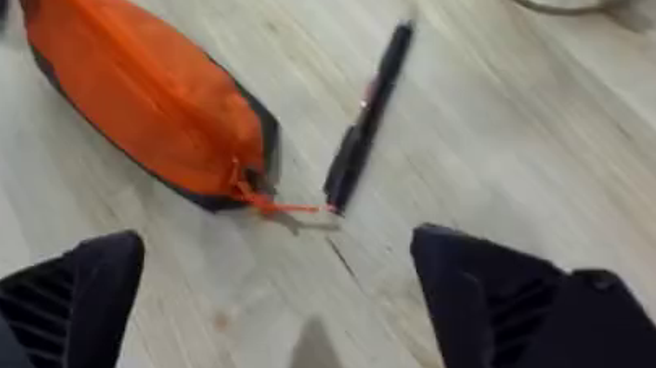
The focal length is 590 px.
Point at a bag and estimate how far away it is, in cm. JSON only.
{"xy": [143, 83], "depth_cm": 33.2}
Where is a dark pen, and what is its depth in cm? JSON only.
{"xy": [352, 158], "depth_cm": 36.7}
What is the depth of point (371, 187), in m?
0.366
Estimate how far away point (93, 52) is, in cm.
35.7
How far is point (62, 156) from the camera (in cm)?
44.6
